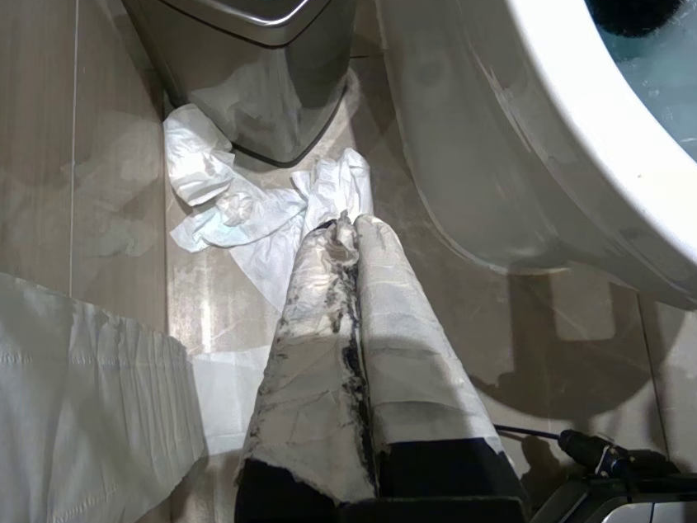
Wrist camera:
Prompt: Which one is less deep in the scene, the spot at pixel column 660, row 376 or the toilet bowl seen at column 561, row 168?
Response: toilet bowl seen at column 561, row 168

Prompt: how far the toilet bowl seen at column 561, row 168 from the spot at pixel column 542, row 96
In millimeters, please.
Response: 43

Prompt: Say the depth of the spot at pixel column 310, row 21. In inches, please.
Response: 19.4

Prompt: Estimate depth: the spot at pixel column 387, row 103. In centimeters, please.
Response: 77.5

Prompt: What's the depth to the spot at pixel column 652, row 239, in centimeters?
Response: 29.5

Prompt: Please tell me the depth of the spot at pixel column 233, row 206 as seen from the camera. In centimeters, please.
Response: 71.0

